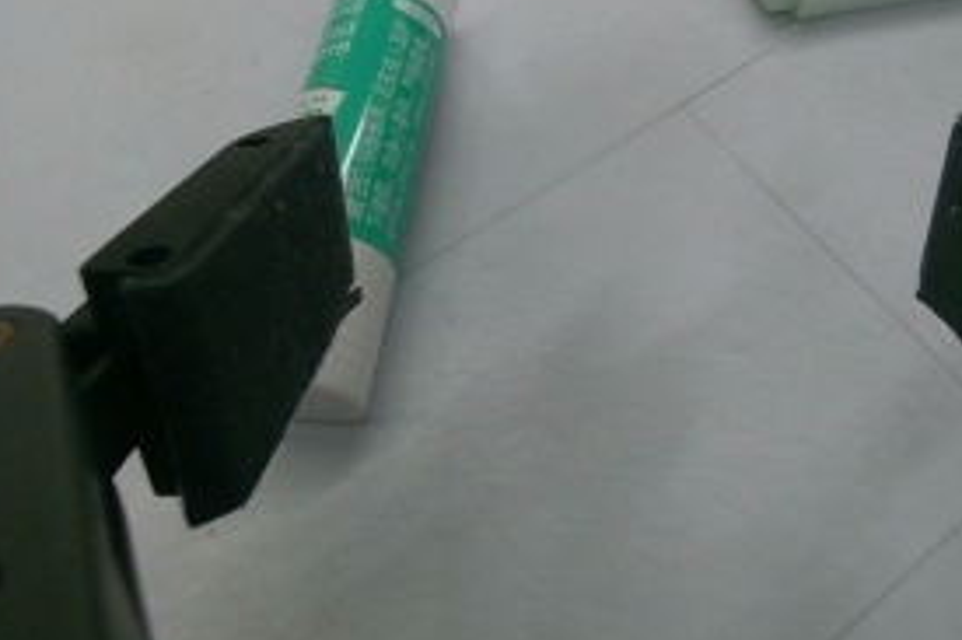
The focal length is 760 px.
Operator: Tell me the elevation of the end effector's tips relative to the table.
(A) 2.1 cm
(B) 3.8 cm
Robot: B
